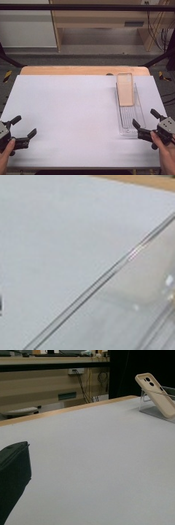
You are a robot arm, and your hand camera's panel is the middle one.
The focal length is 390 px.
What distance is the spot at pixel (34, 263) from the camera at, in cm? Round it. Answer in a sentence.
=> That's 36 centimetres.
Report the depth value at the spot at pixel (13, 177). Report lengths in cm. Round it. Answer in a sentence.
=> I'd say 56 centimetres.
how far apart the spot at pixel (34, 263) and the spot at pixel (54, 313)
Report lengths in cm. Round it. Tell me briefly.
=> About 8 centimetres apart.
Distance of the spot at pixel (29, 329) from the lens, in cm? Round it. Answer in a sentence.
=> I'd say 28 centimetres.
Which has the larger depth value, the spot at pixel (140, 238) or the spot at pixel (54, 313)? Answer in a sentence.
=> The spot at pixel (140, 238) is the farther one.
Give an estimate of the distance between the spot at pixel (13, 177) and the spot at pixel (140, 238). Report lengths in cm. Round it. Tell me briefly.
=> Around 25 centimetres.
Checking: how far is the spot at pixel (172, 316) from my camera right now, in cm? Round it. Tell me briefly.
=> 28 centimetres from the camera.
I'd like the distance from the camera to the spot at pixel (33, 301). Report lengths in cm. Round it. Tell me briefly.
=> Around 31 centimetres.
